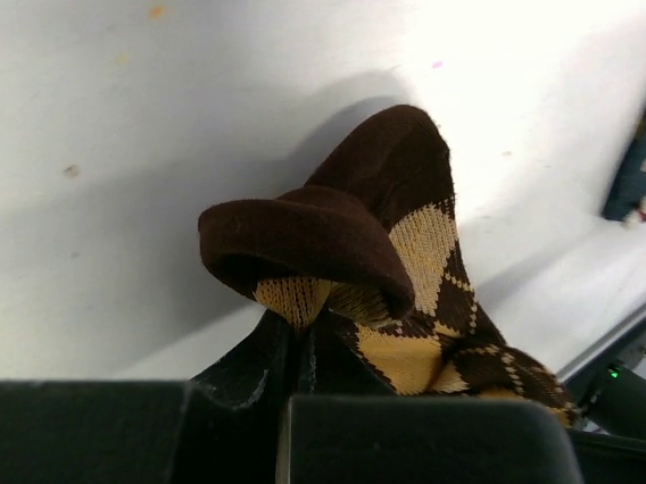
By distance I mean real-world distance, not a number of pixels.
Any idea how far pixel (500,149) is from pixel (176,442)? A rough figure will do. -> That's roughly 8in.
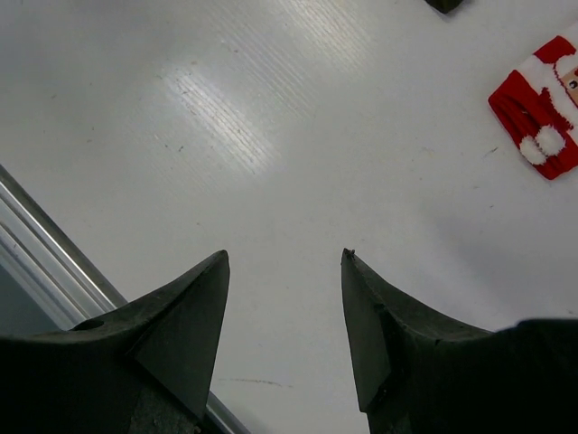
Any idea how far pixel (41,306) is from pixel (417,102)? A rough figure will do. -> That's roughly 19in.
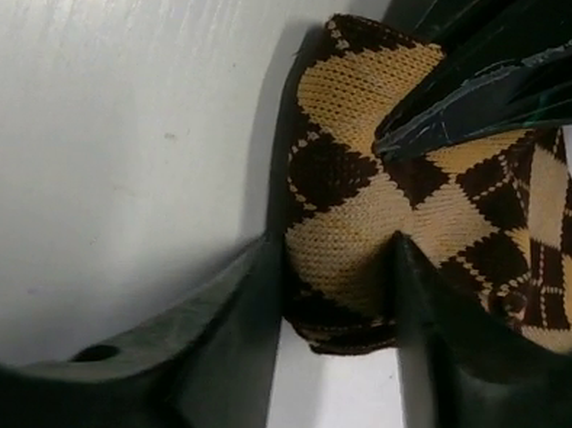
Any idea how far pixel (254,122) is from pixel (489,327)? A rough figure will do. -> That's roughly 3in.
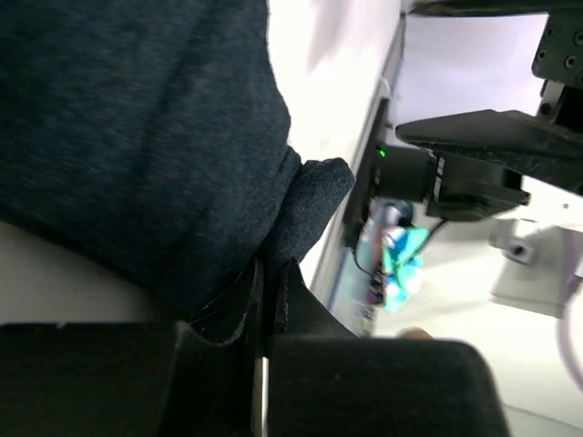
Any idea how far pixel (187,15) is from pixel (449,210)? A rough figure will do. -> That's roughly 13in.
